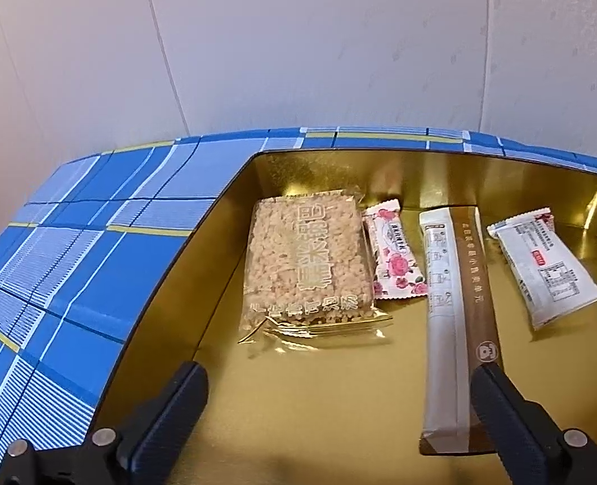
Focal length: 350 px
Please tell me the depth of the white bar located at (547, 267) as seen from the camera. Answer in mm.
The depth is 166 millimetres.

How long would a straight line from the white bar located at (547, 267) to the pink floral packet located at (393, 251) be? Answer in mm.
My estimate is 97 millimetres.

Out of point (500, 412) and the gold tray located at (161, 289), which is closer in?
That would be point (500, 412).

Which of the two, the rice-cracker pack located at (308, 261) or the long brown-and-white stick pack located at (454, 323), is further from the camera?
The rice-cracker pack is deeper.

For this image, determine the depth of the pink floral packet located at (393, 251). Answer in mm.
Maybe 206 millimetres.

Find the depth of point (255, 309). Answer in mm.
The depth is 181 millimetres.

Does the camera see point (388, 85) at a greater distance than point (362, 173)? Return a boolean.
true

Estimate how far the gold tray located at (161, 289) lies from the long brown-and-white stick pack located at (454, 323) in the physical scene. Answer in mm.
154 millimetres

